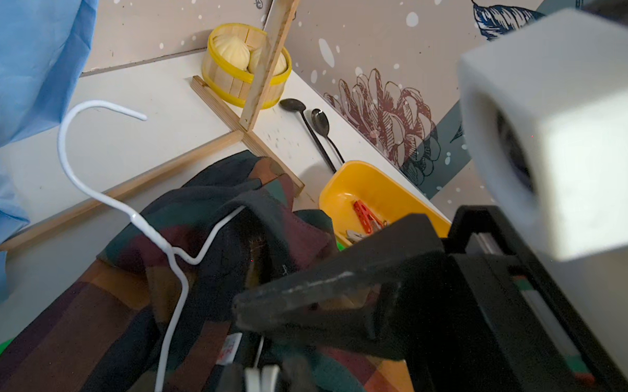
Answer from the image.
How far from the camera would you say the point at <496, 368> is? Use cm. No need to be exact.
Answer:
Somewhere near 11 centimetres.
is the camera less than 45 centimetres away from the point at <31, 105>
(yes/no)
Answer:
yes
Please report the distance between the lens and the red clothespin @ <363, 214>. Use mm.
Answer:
Maybe 591 millimetres.
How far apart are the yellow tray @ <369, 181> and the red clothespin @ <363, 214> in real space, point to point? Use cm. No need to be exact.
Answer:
The distance is about 5 centimetres.
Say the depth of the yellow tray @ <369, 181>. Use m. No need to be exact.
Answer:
Looks like 0.59 metres.
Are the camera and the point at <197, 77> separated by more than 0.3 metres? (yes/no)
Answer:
yes
